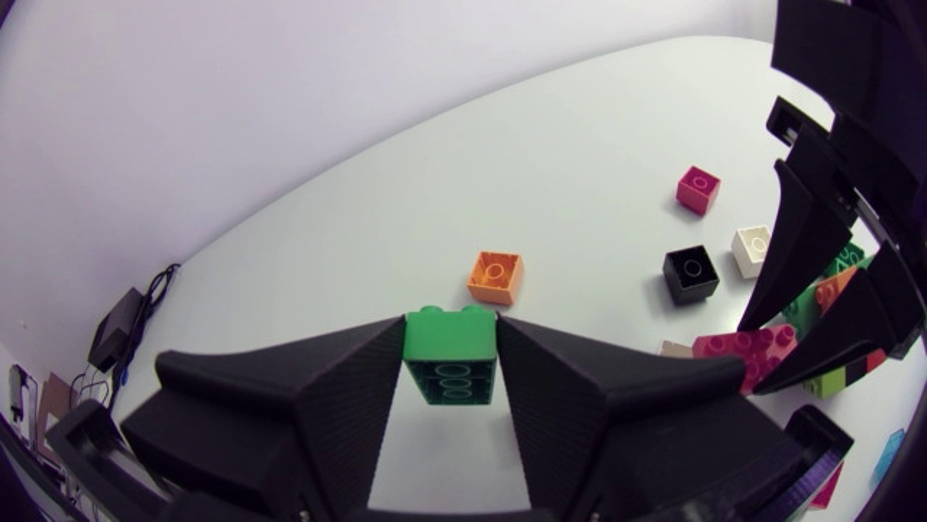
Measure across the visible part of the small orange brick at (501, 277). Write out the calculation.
True size ≈ 3.7 cm
Opposite edges: (470, 273), (520, 281)
Apparent size = √((520 − 470)² + (281 − 273)²) = 51 px
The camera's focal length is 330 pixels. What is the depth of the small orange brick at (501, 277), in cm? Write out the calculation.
Depth = focal length × true size ÷ apparent size = 330 × 3.7 ÷ 51 = 23.9 cm
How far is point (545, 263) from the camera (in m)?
0.246
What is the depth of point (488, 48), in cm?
46.4
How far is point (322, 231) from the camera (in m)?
0.383
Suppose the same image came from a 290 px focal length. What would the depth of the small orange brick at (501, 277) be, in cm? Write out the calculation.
Depth = focal length × true size ÷ apparent size = 290 × 3.7 ÷ 51 = 21.0 cm
